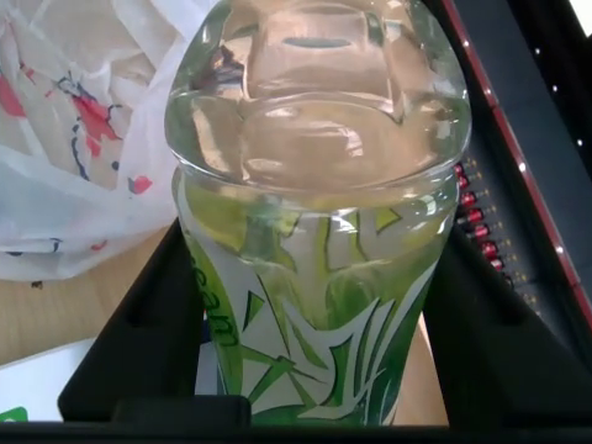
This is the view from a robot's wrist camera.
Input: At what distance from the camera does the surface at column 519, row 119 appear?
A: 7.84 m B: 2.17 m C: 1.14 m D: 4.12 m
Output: B: 2.17 m
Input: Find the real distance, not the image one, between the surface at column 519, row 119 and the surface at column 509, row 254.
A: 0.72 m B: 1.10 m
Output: A: 0.72 m
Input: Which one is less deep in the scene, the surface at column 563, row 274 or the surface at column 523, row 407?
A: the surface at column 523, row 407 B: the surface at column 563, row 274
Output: A: the surface at column 523, row 407
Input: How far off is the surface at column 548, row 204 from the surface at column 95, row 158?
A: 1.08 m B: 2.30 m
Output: B: 2.30 m
